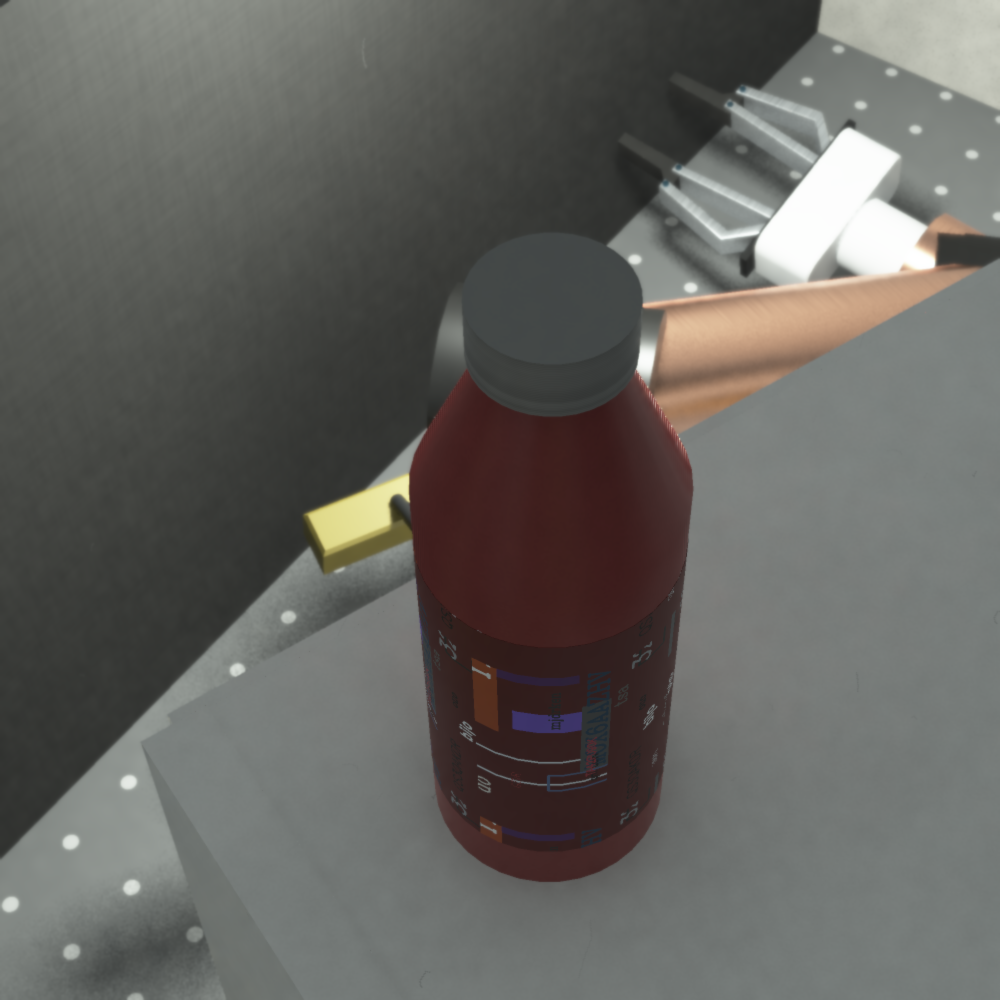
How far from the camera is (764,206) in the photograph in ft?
4.14

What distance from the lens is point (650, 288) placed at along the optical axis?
1395 millimetres

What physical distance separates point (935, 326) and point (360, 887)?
228 millimetres

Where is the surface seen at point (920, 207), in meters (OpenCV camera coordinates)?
(0.323, -0.225, 1.443)

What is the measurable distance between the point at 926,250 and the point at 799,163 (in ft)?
0.41

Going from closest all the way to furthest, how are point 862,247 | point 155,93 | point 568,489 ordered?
point 568,489 < point 155,93 < point 862,247

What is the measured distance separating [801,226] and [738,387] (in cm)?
26.3

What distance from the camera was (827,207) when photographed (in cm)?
124.1

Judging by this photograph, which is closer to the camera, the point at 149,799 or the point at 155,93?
the point at 155,93

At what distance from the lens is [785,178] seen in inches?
57.66

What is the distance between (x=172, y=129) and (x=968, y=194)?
74.7 centimetres

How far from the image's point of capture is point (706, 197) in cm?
128.7

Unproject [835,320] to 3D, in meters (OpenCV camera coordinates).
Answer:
(0.191, -0.102, 1.066)

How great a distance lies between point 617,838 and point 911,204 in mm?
1111

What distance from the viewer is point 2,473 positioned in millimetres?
939

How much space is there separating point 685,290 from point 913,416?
90.0 centimetres

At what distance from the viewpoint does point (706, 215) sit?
126.7 centimetres

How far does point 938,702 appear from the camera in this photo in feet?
1.47

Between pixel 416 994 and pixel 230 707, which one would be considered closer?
pixel 416 994

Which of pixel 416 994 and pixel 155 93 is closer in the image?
pixel 416 994

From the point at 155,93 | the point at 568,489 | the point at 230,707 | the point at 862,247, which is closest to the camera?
the point at 568,489

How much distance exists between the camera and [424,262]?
47.15 inches

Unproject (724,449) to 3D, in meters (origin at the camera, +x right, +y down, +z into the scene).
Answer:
(0.060, -0.013, 0.498)
